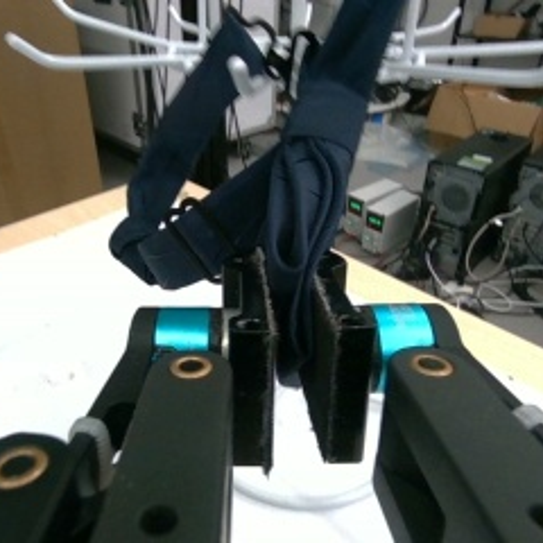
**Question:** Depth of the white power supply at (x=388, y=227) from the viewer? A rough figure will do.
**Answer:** 166 cm.

